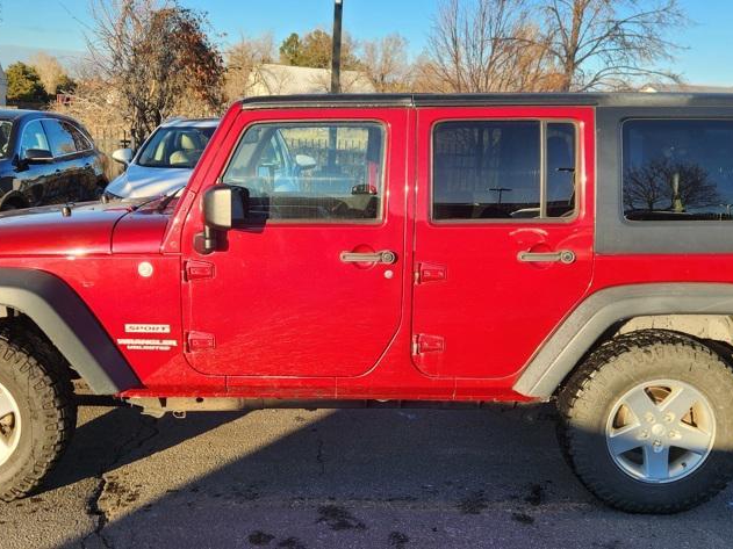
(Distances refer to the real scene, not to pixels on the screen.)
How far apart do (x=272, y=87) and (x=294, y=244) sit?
25594 millimetres

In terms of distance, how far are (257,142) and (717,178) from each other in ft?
6.73

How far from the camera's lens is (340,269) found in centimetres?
362

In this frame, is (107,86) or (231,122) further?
(107,86)

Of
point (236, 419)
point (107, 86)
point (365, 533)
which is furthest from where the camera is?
point (107, 86)

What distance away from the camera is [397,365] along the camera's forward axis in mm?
3711

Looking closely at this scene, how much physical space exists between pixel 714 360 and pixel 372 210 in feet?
5.39

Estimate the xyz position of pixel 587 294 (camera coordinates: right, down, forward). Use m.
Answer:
(0.97, 0.09, 3.68)

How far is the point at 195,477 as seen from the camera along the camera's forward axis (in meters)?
4.12

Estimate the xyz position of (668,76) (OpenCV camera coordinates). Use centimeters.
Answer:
(573, -377, 1586)

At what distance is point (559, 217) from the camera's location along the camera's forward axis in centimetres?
367

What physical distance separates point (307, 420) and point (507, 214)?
2024mm

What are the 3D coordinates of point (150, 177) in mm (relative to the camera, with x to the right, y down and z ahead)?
(-2403, -1085, 9207)

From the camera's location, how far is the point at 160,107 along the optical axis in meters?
19.5

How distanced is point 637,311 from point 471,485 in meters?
1.20

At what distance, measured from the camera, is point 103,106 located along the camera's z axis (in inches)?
772

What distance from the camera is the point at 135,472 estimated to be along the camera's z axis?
13.7ft

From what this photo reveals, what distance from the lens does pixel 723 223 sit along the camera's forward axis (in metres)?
3.68

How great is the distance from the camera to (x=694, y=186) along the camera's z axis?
12.2 feet

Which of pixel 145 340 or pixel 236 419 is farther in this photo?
pixel 236 419

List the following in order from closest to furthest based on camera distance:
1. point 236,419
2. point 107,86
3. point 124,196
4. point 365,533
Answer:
1. point 365,533
2. point 236,419
3. point 124,196
4. point 107,86

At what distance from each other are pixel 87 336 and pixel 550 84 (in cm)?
1334
